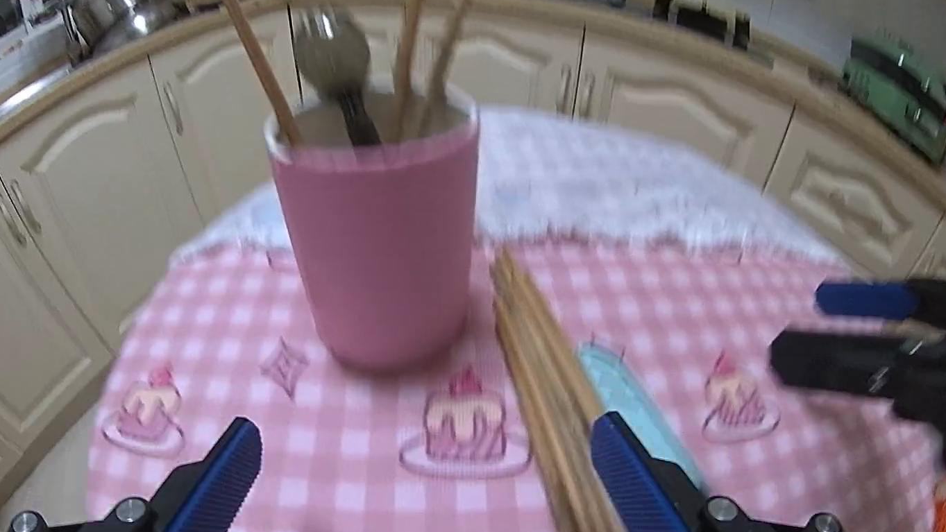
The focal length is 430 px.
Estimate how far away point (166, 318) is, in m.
0.222
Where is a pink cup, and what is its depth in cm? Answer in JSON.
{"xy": [379, 224], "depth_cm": 13.8}
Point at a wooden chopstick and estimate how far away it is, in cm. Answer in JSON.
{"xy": [438, 80], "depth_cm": 16.1}
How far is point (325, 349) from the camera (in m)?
0.208
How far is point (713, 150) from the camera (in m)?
0.608
